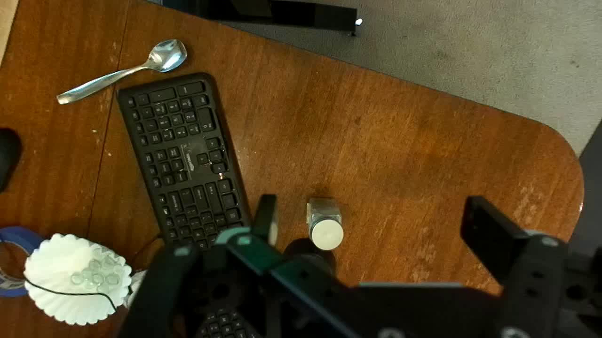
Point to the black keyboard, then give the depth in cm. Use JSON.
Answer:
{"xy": [187, 150], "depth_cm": 51.0}

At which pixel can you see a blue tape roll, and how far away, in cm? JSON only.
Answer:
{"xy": [21, 238], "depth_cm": 52.3}

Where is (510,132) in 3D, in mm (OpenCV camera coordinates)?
(323, -59, 538)

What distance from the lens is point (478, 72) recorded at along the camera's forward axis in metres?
1.288

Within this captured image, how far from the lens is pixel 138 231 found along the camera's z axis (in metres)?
0.551

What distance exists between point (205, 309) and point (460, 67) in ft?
4.556

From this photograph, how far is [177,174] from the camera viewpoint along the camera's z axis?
0.512 metres

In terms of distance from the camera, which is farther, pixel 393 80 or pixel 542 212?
pixel 542 212

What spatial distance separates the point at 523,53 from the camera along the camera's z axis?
4.185 feet

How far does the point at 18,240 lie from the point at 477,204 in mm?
636

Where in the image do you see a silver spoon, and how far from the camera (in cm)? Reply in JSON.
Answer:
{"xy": [167, 56], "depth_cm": 48.4}

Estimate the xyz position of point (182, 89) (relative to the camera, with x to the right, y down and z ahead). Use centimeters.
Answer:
(-17.3, -11.5, 49.2)

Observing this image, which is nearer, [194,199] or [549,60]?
[194,199]

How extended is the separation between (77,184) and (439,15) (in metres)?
1.246

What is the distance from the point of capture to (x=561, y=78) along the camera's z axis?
1.295 meters

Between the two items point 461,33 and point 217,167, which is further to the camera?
point 461,33

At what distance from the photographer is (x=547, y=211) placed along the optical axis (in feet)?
1.857

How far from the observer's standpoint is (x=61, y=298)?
517mm

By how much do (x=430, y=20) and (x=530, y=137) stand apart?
0.868m

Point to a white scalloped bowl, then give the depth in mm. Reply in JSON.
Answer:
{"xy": [61, 255], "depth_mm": 503}

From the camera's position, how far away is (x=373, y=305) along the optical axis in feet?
0.253
